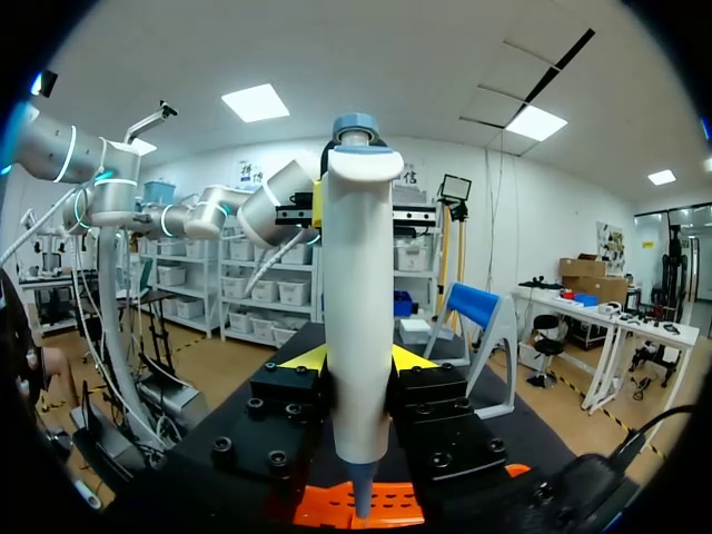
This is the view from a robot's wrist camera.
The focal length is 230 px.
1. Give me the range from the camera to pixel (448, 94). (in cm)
169.2
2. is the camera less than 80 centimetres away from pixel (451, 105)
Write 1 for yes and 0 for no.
0
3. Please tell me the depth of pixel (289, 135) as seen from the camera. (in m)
2.720
